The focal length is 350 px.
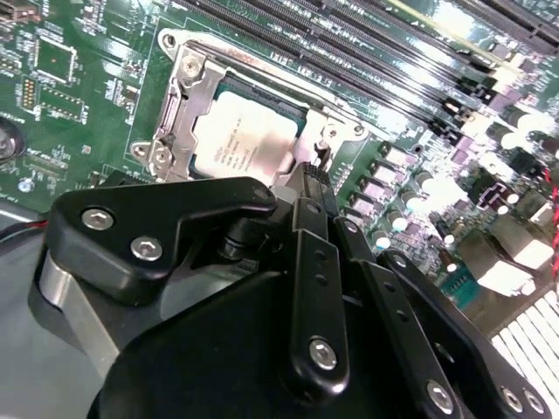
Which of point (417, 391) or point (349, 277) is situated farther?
point (349, 277)

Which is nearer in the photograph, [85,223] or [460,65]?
[85,223]

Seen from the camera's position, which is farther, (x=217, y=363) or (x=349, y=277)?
(x=349, y=277)

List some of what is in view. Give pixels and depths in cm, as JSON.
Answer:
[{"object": "cpu", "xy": [244, 145], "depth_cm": 16.3}]

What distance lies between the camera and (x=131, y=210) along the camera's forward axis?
0.08m

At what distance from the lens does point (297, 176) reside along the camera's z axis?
152 millimetres

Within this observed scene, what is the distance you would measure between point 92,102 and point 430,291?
0.17 m

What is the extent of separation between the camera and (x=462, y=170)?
6.94 inches

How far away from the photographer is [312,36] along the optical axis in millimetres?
143

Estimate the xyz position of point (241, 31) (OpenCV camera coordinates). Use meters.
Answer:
(-0.016, -0.073, 0.144)

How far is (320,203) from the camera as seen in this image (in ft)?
0.44

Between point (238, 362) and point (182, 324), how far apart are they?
0.01 metres

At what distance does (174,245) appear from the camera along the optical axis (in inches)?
3.05

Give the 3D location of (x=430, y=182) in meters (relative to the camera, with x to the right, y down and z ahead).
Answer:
(0.075, -0.012, 0.172)

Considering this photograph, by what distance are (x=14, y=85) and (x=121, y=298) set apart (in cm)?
14.8

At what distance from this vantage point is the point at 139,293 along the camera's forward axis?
7.0 cm

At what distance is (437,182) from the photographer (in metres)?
0.17

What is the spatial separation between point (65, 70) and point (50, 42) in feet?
0.04
